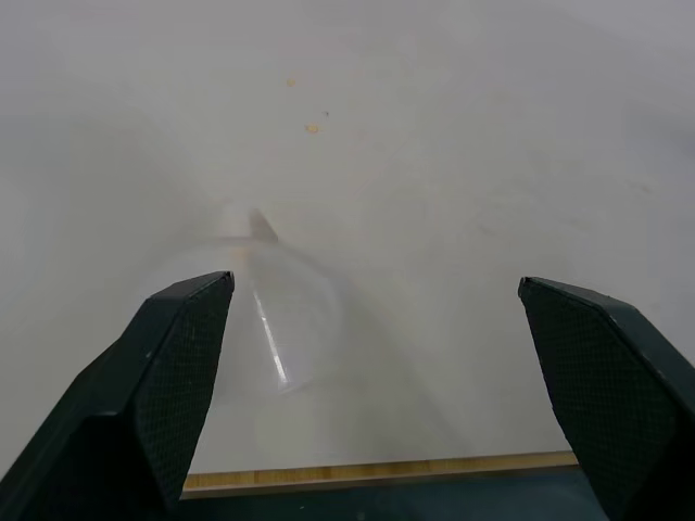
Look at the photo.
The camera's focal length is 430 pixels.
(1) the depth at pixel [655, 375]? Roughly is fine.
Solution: 59 millimetres
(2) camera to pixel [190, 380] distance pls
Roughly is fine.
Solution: 73 millimetres
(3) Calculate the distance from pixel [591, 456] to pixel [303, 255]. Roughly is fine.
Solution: 116 millimetres
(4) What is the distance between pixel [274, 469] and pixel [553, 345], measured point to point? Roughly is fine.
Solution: 85 millimetres
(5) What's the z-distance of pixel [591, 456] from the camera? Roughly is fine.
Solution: 72 millimetres
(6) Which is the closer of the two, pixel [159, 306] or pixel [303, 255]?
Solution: pixel [159, 306]
